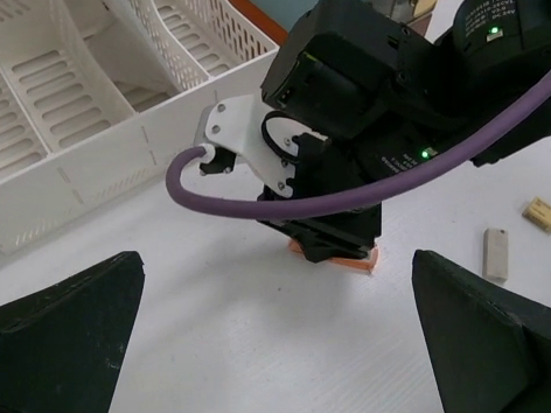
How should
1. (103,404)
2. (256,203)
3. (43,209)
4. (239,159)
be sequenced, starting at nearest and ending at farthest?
(103,404)
(256,203)
(239,159)
(43,209)

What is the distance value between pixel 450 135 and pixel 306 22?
9.8cm

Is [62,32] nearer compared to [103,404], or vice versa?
[103,404]

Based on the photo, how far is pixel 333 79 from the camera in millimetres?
241

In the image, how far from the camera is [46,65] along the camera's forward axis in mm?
566

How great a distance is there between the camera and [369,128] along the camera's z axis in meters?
0.268

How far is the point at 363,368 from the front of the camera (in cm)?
38.4

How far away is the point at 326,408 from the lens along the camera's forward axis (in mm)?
367

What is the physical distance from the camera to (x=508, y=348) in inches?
3.25

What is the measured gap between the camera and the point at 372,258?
1.413 feet

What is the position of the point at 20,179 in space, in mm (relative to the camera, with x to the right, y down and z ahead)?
(-211, -23, 384)

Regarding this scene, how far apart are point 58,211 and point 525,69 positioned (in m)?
0.401

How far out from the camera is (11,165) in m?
0.489

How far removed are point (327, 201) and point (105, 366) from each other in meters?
0.122

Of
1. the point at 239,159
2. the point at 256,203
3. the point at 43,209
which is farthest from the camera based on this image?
the point at 43,209

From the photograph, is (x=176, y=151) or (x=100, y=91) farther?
(x=100, y=91)

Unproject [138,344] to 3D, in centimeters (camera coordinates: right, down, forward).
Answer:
(-11.8, 11.9, 39.4)

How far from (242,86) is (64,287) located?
384mm

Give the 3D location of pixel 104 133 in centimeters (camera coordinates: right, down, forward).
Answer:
(-14.9, -6.4, 40.4)

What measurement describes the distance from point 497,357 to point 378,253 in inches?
14.12

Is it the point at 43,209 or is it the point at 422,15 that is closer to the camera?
the point at 43,209

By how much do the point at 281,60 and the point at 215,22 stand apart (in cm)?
33.0

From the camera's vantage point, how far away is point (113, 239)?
0.446 metres
